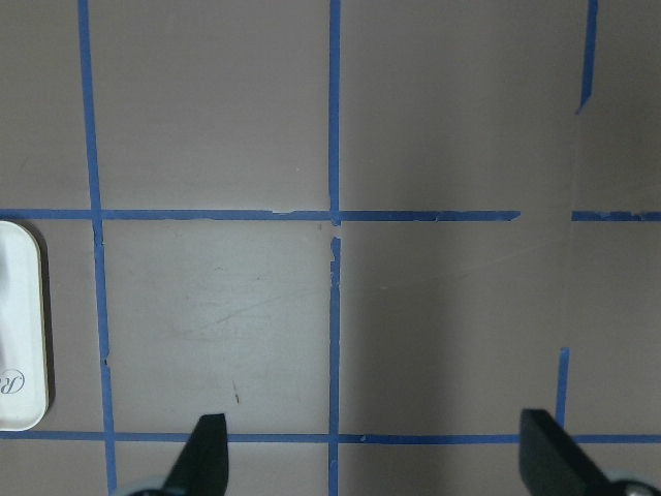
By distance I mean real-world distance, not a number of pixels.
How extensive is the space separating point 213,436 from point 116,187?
40.9 centimetres

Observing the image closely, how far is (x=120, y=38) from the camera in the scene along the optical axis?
457mm

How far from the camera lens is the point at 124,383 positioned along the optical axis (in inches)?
19.99

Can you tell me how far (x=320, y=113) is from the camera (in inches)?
18.38

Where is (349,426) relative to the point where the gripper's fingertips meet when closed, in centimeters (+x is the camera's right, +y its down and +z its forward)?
(0.5, 13.1, 35.3)

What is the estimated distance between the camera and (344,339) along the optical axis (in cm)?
50.0

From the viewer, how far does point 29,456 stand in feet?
1.705

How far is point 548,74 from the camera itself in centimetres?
46.1

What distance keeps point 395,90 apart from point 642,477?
495mm

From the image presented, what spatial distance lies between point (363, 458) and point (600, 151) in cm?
40.0

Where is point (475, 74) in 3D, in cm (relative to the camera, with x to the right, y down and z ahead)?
(13.7, -16.9, 46.1)

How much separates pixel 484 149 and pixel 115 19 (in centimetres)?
37.7

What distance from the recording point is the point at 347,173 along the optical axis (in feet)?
1.558

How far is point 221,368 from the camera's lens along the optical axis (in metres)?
0.505

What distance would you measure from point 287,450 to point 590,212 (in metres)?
0.400

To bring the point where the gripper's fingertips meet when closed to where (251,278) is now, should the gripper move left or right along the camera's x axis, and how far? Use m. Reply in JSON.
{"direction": "left", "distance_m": 0.096}

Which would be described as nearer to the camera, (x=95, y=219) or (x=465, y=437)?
(x=95, y=219)

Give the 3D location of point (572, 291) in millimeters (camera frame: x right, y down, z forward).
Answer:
(246, 43, 492)

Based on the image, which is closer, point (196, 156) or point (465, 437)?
point (196, 156)

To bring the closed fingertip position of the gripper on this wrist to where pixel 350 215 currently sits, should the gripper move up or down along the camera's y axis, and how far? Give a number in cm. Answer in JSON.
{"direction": "up", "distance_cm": 9.2}

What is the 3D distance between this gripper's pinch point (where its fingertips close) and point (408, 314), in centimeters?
34.2

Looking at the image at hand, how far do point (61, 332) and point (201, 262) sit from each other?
167 millimetres

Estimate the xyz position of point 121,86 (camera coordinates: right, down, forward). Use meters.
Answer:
(-0.205, -0.159, 0.464)

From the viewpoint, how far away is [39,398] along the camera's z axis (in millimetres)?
506

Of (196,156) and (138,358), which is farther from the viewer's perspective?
(138,358)
